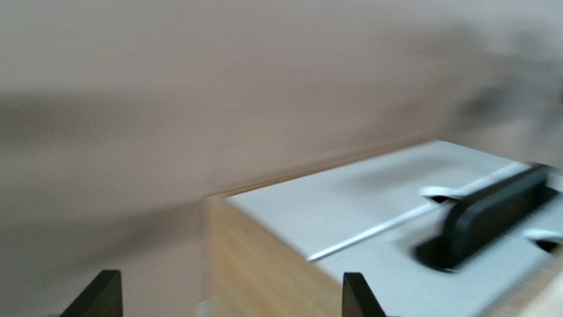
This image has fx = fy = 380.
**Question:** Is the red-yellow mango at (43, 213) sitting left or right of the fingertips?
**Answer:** Not in this picture

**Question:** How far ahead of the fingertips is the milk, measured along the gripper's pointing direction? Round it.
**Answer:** Not found

**Question:** Find the handle and give the pixel.
**Answer:** (492, 215)

